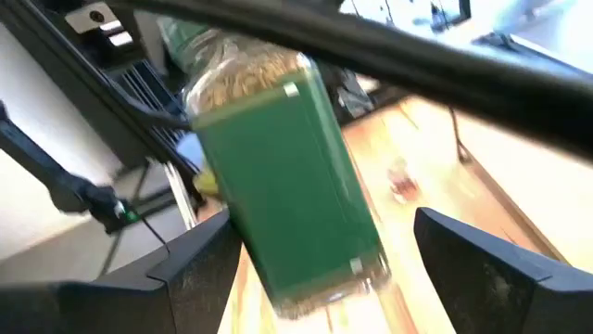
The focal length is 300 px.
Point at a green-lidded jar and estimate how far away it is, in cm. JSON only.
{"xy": [266, 128], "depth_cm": 9.0}
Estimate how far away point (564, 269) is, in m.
0.062
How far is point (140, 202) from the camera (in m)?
0.785
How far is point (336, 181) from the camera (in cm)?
9.1
